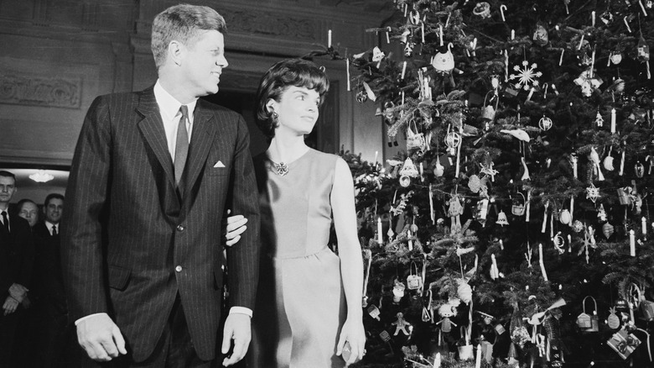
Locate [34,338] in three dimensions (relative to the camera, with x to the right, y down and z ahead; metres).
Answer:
(-2.78, 1.46, 5.72)

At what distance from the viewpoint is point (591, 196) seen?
304 centimetres

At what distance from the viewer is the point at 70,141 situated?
7.70m

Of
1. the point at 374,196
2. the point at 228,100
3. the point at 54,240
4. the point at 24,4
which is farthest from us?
the point at 228,100

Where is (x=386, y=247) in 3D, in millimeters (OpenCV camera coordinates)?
(322, 345, 3279)

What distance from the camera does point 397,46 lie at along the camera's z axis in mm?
9000

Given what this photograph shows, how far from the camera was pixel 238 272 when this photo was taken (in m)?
1.78

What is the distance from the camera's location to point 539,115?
11.1 ft

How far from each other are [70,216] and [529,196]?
2.29 m

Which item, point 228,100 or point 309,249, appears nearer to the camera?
point 309,249

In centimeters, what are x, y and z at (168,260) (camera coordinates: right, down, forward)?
(-43, 21, 165)

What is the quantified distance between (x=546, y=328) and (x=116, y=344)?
2115 mm

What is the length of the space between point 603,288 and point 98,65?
675 centimetres

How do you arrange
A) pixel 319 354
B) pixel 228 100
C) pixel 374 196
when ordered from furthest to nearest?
1. pixel 228 100
2. pixel 374 196
3. pixel 319 354

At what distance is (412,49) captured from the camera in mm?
3322

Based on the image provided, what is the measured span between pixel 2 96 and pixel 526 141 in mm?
6681

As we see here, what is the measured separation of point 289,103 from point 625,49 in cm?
202

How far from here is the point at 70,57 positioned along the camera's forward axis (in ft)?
25.5

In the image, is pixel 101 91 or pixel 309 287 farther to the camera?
pixel 101 91

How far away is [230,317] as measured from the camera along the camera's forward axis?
5.64ft

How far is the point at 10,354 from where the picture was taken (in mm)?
5016

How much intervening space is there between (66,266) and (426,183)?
2.27 m

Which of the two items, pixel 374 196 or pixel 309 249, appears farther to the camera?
pixel 374 196
